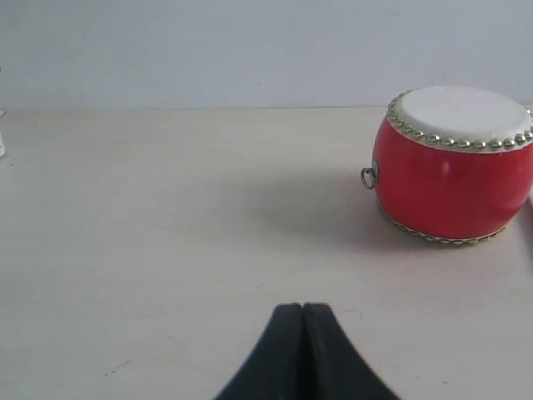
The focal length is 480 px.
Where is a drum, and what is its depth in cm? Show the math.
Position in the image: (450, 175)
Opposite edges: (378, 131), (528, 193)
Apparent size = √((528 − 378)² + (193 − 131)²) = 162 px
Real size ≈ 13.5 cm
Distance from the camera = focal length × real size ÷ apparent size = 480 × 13.5 ÷ 162 = 40.0 cm
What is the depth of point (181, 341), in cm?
33.0
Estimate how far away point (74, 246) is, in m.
0.41
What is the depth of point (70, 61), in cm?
60.6
